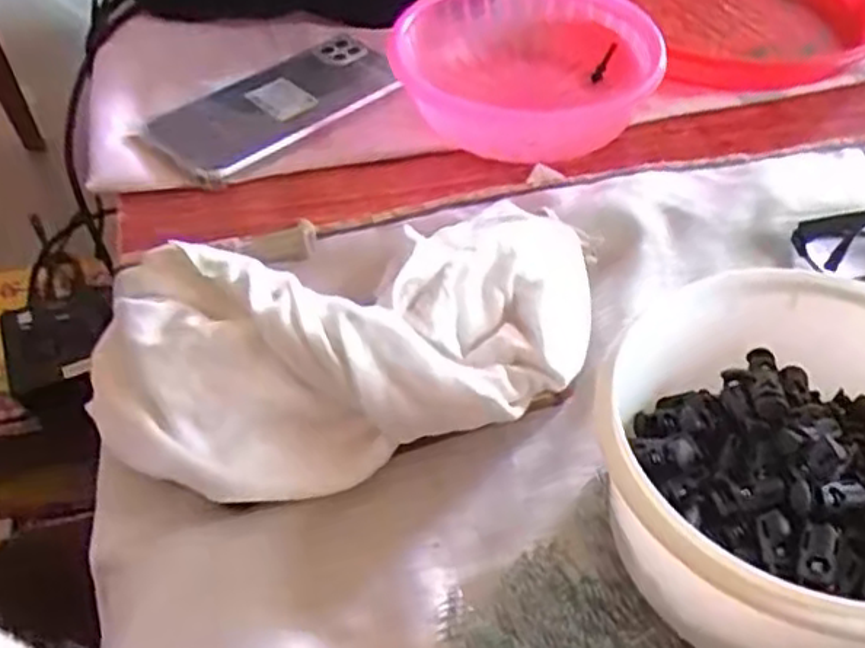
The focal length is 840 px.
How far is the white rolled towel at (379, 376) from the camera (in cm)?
38.6
